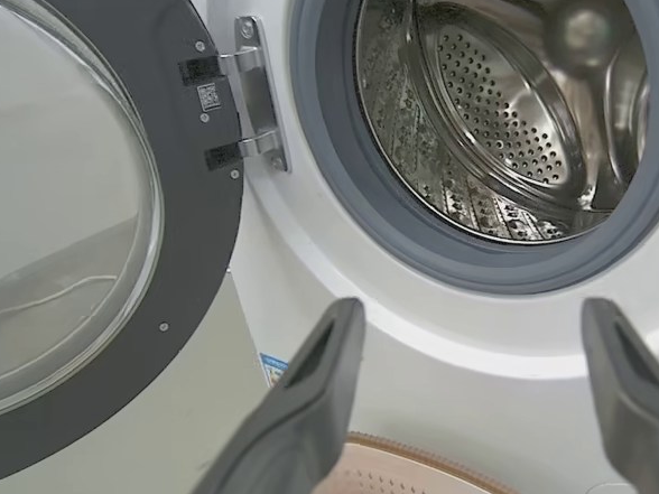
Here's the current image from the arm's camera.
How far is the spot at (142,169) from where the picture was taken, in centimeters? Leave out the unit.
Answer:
50.1
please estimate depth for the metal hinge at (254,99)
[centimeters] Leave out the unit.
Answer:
53.9
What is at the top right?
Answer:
A perforated metal washing machine drum
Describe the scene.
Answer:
A white front-loading washing machine stands with its round door swung open to the left, showing the shiny metal drum inside. Two grey gripper fingers reach in from the bottom of the view. Below the machine's opening, part of a light pinkish container with a tan rim and small holes is visible.
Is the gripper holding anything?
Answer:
No, its jaws are open and nothing is between them.
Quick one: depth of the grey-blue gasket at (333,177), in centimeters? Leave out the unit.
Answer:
54.7
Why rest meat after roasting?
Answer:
Resting helps the meat keep its juices when it is cut.
